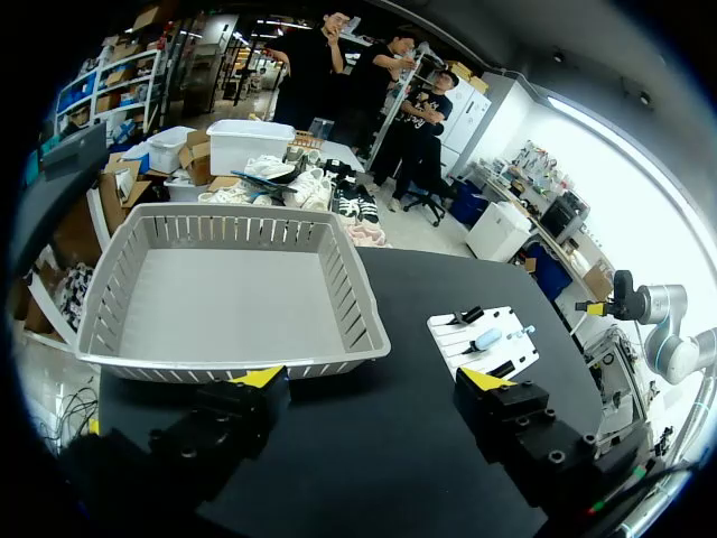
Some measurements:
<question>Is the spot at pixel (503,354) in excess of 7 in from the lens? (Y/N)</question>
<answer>Y.</answer>
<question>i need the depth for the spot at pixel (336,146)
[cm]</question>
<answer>159.5</answer>
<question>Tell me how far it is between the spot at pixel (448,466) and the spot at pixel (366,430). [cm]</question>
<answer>12.5</answer>
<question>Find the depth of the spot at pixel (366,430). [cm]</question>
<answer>23.4</answer>
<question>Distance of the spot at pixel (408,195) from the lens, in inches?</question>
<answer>113.0</answer>
